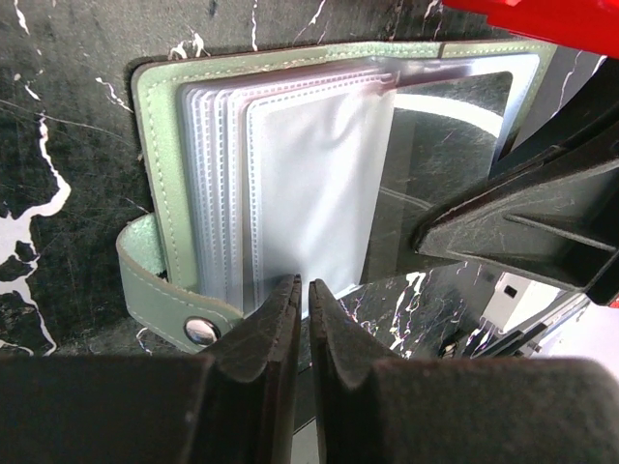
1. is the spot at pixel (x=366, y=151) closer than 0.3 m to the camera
yes
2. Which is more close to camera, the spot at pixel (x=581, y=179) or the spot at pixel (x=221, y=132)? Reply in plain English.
In this photo, of the spot at pixel (x=581, y=179) and the spot at pixel (x=221, y=132), the one closer to the camera is the spot at pixel (x=221, y=132).
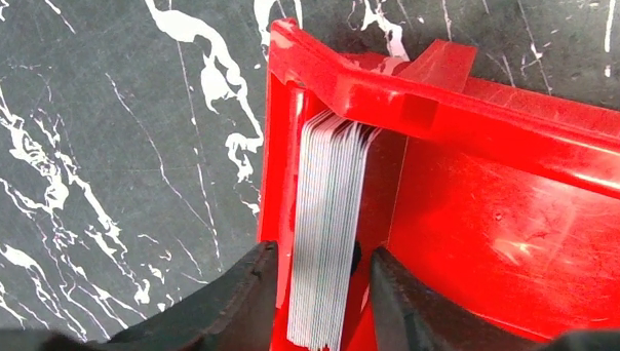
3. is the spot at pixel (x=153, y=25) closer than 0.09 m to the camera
no
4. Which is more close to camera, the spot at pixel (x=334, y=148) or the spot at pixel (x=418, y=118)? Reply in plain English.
In this photo, of the spot at pixel (x=334, y=148) and the spot at pixel (x=418, y=118), the one closer to the camera is the spot at pixel (x=418, y=118).
